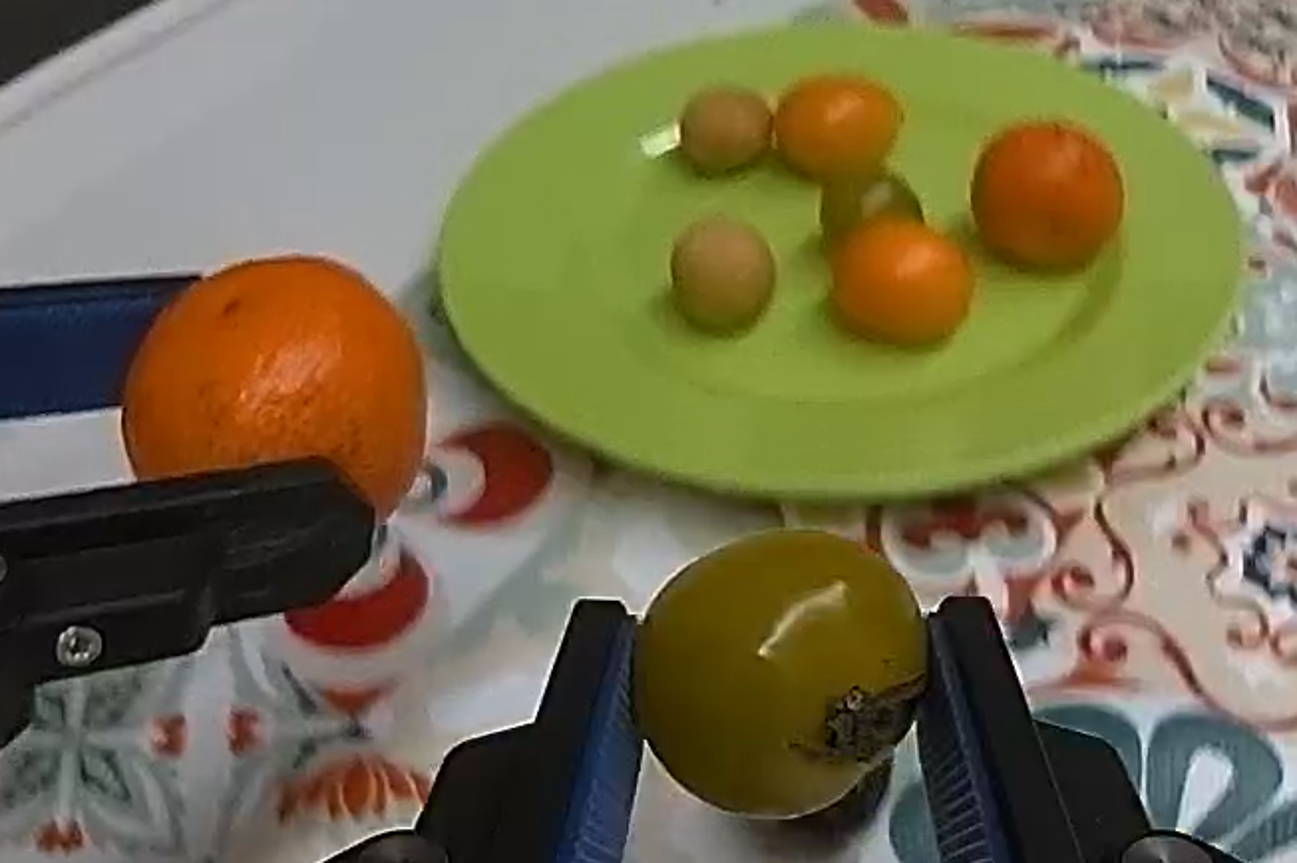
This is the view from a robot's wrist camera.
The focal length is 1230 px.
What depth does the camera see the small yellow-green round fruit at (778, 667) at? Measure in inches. I'd estimate 4.1 in.
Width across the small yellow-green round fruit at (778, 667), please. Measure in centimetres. 2.7 cm or so.
